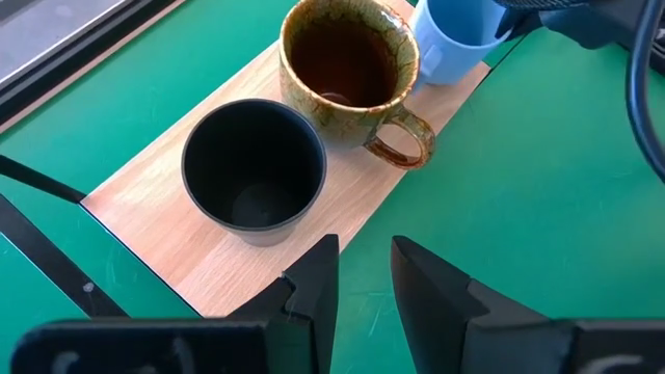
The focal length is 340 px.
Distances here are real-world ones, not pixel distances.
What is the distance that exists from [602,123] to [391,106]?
1.350 feet

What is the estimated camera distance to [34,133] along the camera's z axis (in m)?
0.337

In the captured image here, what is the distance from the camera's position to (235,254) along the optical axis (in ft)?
0.973

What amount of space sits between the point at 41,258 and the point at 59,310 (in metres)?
0.203

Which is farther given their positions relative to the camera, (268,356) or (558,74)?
(558,74)

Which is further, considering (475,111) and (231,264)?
(475,111)

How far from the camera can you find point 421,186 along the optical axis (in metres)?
0.390

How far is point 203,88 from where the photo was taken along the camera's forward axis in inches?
14.94

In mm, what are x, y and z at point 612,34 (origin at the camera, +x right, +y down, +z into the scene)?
(175, -99, 211)

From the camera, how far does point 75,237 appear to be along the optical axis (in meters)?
0.316

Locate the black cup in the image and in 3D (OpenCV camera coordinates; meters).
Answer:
[253, 165], at (-0.067, -0.020, 0.272)

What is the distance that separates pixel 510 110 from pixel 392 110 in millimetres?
291

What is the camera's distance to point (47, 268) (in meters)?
0.148

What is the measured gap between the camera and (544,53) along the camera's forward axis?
0.482 metres

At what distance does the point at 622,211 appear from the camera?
1.397 ft

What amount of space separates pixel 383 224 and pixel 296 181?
5.52 inches

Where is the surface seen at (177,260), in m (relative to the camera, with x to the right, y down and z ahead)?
(-0.136, 0.060, 0.287)

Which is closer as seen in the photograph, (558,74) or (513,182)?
(513,182)
